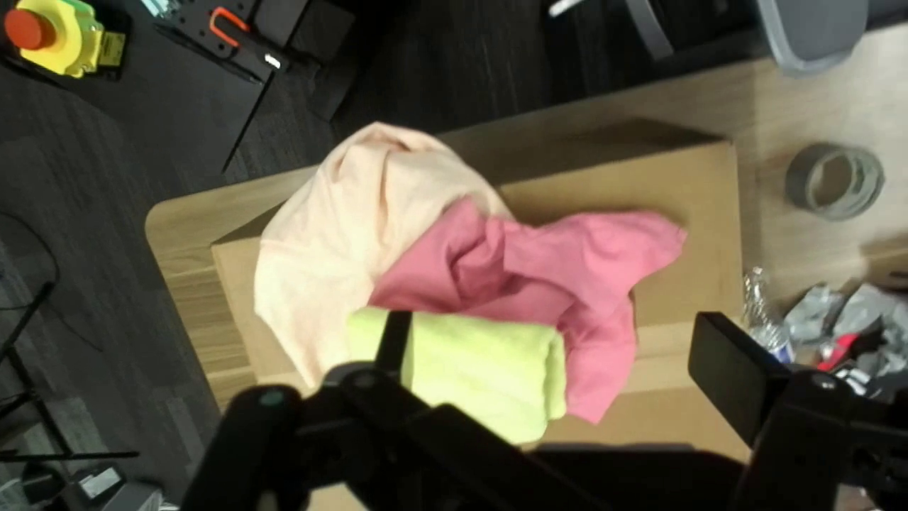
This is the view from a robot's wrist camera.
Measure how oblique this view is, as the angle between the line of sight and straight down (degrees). around 20 degrees
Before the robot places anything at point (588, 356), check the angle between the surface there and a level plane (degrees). around 4 degrees
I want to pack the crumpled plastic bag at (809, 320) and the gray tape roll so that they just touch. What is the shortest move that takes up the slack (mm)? around 103mm
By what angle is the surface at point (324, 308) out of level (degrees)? around 10 degrees
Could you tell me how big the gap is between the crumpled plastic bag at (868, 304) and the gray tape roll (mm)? around 113mm
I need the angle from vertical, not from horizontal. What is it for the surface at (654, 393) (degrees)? around 89 degrees
